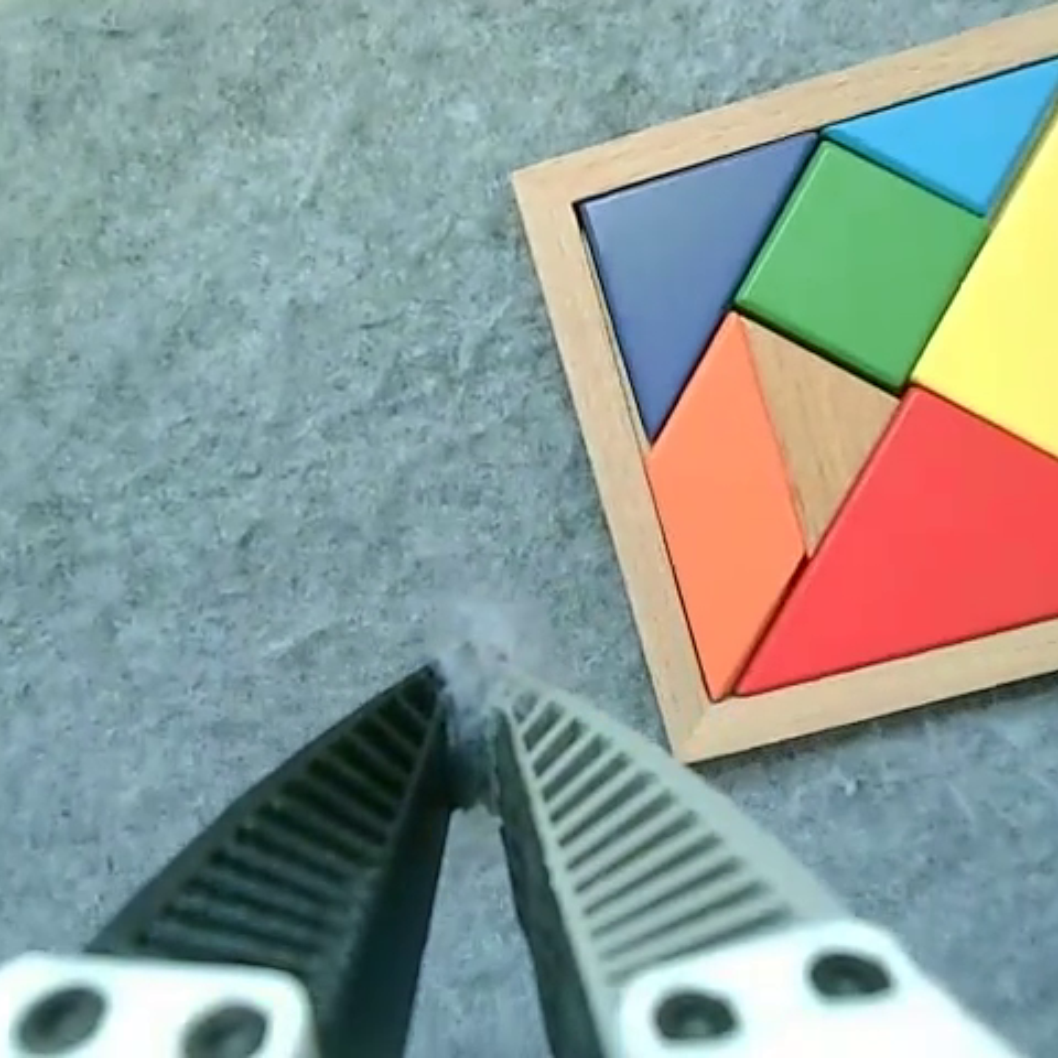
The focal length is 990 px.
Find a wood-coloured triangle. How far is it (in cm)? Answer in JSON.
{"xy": [823, 422], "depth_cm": 18.7}
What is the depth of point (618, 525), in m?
0.19
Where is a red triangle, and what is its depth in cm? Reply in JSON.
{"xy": [957, 554], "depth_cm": 18.5}
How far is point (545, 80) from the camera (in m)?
0.20
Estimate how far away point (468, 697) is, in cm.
12.3
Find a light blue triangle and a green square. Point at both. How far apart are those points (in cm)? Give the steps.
Light blue triangle: pixel (968, 122), depth ≈ 18.5 cm
Green square: pixel (858, 252), depth ≈ 18.6 cm
Gap in the image plane ≈ 3.1 cm
Depth gap = 18.6 − 18.5 = 0.1 cm
Total distance = √(gap in the image plane² + depth gap²) = √(3.1² + 0.1²) = 3.1 cm
